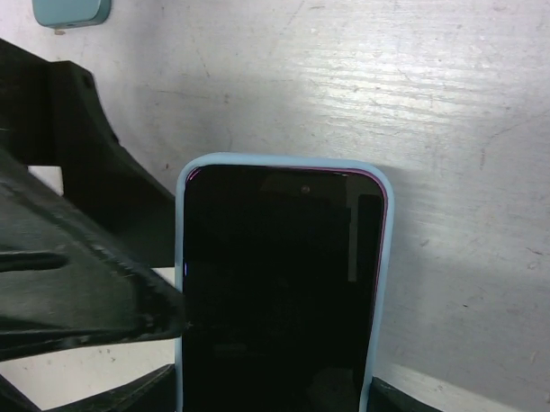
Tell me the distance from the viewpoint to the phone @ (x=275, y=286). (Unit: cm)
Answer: About 11.8 centimeters from the camera.
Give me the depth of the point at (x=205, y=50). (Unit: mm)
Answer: About 157 millimeters.
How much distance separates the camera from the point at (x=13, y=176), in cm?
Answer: It's 7.7 centimeters away.
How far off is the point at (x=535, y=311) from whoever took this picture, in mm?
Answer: That's 133 millimeters.
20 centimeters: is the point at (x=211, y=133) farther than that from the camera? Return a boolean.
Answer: False
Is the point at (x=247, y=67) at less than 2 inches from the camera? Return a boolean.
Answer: False
